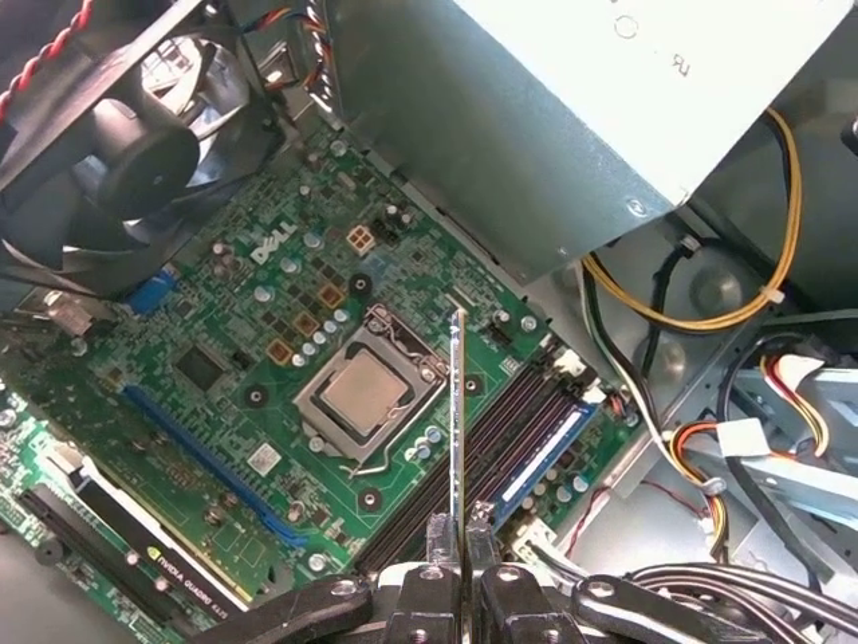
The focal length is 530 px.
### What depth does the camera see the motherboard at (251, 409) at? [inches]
10.2 in.

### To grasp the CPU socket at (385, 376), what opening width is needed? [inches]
2.7 in.

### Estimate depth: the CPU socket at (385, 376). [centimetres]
26.1 cm.

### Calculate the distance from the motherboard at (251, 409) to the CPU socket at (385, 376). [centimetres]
6.8 cm.

